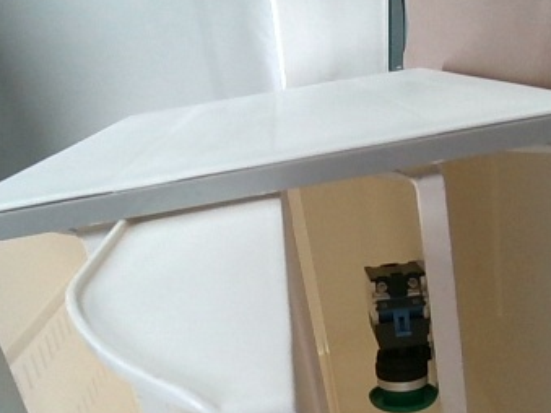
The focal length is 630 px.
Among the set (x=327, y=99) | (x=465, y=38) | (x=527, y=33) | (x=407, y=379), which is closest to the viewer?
(x=407, y=379)

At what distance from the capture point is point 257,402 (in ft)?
0.370

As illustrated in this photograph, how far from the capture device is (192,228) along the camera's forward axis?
23.3 centimetres

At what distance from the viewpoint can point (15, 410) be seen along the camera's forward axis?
0.282 metres

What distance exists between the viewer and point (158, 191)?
0.806 ft

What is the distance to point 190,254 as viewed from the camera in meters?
0.204

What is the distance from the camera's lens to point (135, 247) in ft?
0.714

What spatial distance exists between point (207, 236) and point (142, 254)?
0.022 m

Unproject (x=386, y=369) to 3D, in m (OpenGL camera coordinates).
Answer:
(0.060, -0.089, -0.334)

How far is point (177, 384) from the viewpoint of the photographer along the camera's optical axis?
123 millimetres

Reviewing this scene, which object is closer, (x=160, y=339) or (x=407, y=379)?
(x=160, y=339)

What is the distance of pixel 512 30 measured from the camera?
1.250 ft

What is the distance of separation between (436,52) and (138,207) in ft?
1.345

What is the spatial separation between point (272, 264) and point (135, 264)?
0.047 meters

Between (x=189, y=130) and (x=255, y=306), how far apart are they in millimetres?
244

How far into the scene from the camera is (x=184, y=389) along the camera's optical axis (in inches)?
4.76

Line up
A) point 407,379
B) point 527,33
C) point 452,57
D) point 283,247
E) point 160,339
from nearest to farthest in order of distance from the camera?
point 160,339
point 283,247
point 407,379
point 527,33
point 452,57

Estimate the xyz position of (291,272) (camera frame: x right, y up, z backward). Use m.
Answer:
(0.005, -0.020, -0.191)

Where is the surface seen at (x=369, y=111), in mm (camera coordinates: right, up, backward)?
(50, 50, -332)

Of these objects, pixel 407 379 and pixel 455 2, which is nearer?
pixel 407 379

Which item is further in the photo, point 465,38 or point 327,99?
point 465,38

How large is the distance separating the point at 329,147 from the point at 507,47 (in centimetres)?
20.7

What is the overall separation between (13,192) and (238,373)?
192 mm
